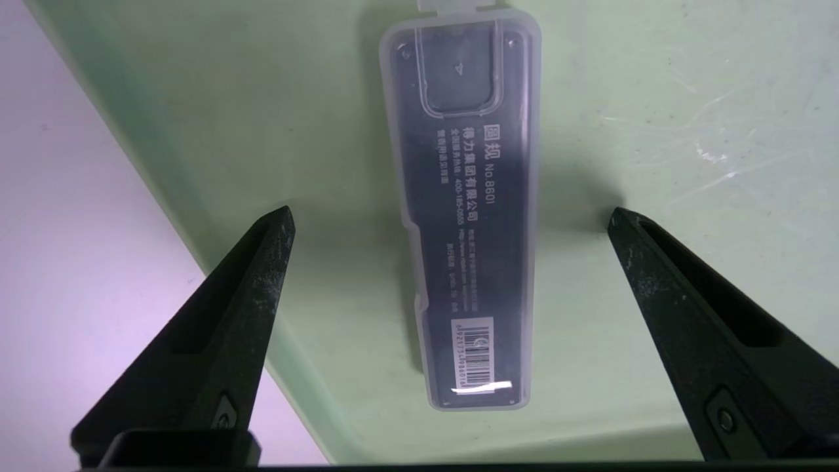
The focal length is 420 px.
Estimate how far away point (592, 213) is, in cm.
12.6
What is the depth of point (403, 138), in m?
0.10
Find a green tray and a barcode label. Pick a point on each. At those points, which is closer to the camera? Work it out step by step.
Green tray: pixel (231, 86), depth ≈ 11.4 cm
Barcode label: pixel (473, 343), depth ≈ 13.5 cm
Comparison: 11.4 < 13.5
Answer: green tray
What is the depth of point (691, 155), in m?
0.12
